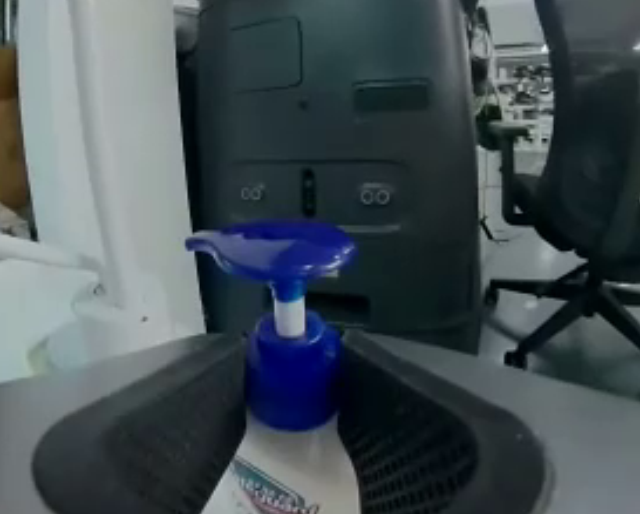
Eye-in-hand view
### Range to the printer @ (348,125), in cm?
Somewhere near 54.0 cm.

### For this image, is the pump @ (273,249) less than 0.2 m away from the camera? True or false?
True.

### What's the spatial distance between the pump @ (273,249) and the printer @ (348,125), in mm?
I'd say 488 mm.

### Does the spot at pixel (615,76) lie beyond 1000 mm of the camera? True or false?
False.

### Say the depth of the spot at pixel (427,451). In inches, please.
Close to 3.2 in.

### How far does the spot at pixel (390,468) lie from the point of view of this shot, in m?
That's 0.094 m.

